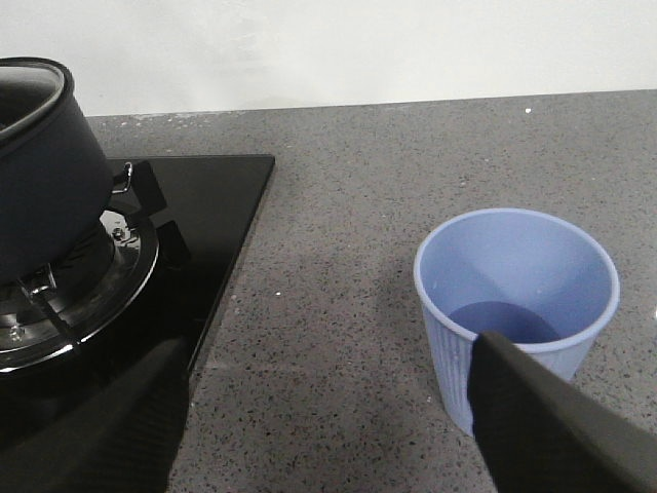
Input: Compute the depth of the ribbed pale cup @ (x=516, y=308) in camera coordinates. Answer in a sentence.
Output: It's about 27.2 cm away.
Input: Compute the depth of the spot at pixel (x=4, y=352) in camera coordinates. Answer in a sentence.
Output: It's about 33.4 cm away.
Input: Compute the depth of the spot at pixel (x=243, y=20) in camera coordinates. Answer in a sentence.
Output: It's about 49.2 cm away.
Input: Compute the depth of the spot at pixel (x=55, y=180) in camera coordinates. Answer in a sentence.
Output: It's about 30.1 cm away.
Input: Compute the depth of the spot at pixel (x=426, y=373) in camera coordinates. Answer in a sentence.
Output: It's about 30.1 cm away.
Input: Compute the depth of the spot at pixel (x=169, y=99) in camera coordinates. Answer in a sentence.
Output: It's about 57.1 cm away.
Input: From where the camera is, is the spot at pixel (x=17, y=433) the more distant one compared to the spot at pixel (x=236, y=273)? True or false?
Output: False.
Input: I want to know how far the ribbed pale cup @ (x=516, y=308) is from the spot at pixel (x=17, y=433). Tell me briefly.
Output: Straight line: 29.8 cm.
